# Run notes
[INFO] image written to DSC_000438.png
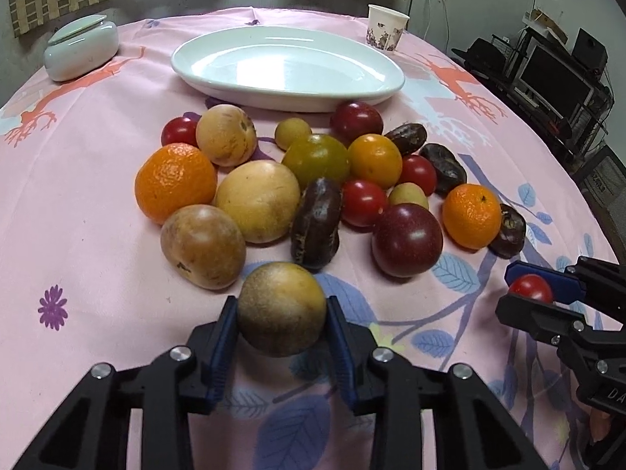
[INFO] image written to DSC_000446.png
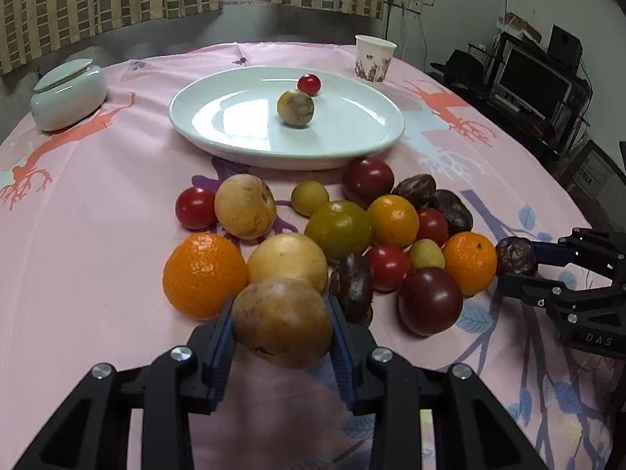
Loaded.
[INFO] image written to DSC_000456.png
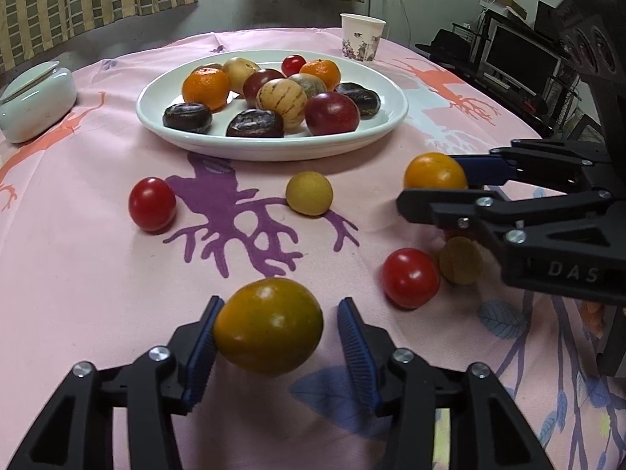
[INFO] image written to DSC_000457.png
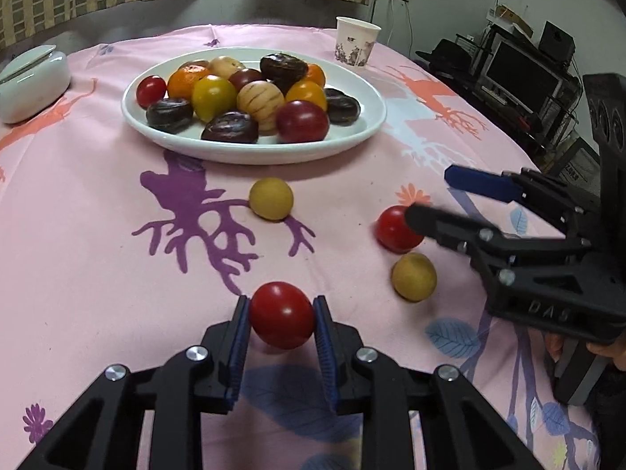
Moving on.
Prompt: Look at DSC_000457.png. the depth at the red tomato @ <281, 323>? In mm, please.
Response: 102 mm or so.

